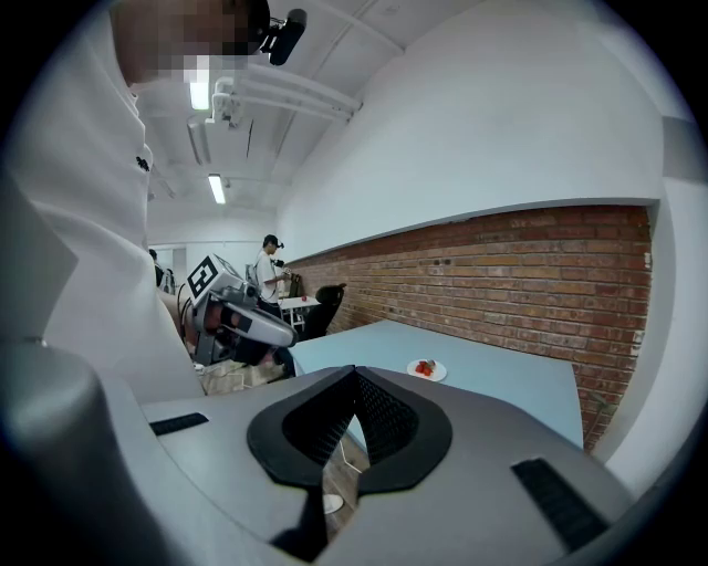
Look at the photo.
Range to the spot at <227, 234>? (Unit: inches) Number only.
140.8
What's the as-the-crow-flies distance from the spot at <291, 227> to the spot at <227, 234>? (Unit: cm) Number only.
218.0
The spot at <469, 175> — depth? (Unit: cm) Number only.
62.3
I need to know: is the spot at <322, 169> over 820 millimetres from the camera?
Yes
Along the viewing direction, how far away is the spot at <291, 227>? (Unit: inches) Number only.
117.0
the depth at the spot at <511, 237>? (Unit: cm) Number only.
61.1
